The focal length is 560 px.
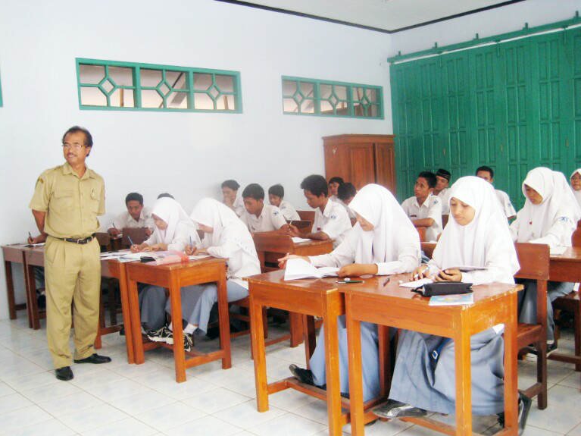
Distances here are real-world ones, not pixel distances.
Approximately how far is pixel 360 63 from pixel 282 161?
2.29 meters

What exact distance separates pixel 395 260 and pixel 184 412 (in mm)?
1367

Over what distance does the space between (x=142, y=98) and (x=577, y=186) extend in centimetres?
499

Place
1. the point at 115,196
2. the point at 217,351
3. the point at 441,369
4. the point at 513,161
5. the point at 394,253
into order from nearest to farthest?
1. the point at 441,369
2. the point at 394,253
3. the point at 217,351
4. the point at 115,196
5. the point at 513,161

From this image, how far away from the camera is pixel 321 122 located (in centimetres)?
814

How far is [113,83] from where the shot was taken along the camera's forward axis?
20.1 ft

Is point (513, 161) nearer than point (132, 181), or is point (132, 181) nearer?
point (132, 181)

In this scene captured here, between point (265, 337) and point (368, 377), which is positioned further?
point (265, 337)

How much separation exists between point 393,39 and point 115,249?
19.1 feet

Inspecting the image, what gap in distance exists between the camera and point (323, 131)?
8.17 meters

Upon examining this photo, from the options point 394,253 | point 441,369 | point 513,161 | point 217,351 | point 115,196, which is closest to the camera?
point 441,369

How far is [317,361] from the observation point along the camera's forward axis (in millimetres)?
2740

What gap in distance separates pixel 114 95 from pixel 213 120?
1.25 meters

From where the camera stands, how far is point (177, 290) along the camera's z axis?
338cm

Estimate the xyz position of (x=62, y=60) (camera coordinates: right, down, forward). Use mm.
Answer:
(-2347, -1622, 5749)

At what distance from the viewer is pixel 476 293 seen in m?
2.13

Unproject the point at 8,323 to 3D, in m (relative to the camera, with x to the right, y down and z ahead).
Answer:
(-2.68, 1.00, 5.31)

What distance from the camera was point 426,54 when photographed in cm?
866

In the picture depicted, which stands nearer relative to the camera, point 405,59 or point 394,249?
point 394,249

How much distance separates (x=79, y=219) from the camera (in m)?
3.59

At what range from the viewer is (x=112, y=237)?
5.74 meters

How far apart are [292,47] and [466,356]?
646 centimetres

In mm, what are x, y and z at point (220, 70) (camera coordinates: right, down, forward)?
(-872, -1848, 6989)
